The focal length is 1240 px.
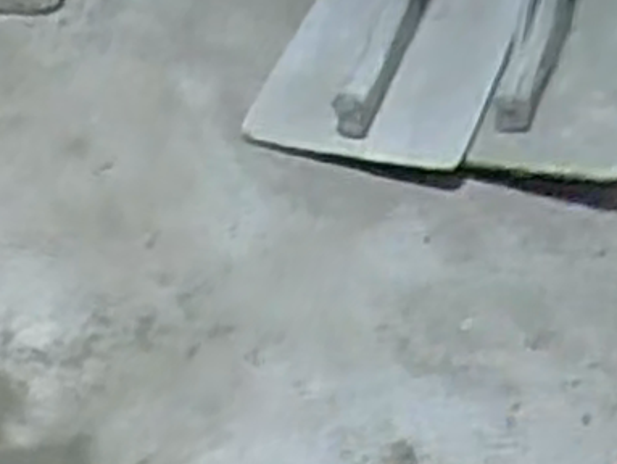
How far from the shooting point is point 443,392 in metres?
0.701

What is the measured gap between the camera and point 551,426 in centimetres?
69.3

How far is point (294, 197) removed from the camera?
807 mm

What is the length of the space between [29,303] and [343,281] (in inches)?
7.45

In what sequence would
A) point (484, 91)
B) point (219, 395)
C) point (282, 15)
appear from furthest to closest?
1. point (282, 15)
2. point (484, 91)
3. point (219, 395)

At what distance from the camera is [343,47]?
871 mm

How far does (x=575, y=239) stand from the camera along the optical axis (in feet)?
2.606

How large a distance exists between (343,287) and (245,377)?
0.281 ft

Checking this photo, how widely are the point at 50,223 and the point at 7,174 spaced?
54mm

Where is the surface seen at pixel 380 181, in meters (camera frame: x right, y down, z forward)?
(0.046, -0.033, 0.805)

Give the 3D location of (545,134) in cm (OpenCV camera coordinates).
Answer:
(15.1, -6.3, 81.0)

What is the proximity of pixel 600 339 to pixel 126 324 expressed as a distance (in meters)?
0.275

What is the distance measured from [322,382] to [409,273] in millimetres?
101

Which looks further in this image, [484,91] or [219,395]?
[484,91]

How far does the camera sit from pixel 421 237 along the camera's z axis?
0.781 meters

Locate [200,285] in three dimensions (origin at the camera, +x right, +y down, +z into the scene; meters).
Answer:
(-0.065, 0.032, 0.744)

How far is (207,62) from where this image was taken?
913 millimetres

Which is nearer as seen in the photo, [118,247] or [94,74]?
[118,247]

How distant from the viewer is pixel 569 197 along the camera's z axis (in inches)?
31.51

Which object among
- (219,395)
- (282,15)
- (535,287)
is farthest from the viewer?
(282,15)

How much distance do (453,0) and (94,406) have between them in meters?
0.438

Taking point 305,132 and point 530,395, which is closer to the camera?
point 530,395

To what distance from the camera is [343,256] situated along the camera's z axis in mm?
764
